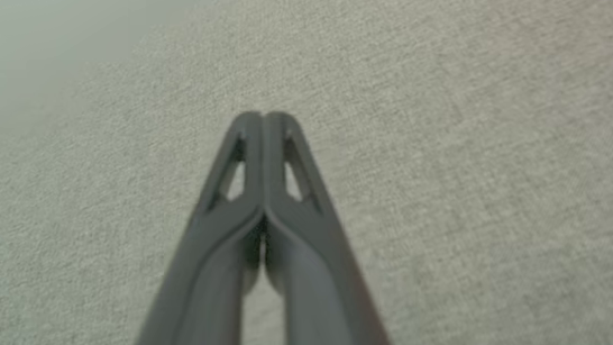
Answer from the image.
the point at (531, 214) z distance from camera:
166 mm
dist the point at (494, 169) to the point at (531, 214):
19 mm
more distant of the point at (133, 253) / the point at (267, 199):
The point at (133, 253)
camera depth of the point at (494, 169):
179 mm
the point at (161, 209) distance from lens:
242 mm
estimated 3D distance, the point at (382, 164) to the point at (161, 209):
102 mm
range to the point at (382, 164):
200 mm
